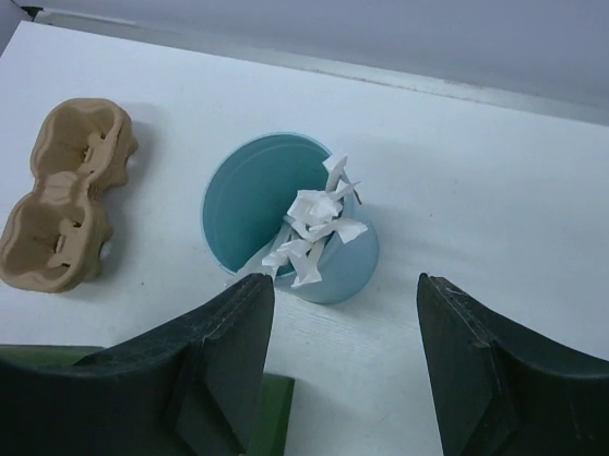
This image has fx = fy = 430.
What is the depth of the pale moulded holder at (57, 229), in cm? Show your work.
Physical size ≈ 21.2 cm
Edges: (38, 291), (98, 99)
Size in pixels = √((98 - 38)² + (291 - 99)²) = 201 px
Depth = focal length · physical size / size in pixels = 430 · 21.2 / 201 = 45.4 cm
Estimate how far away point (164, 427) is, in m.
0.064
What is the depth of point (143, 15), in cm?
56.9
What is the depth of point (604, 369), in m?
0.068
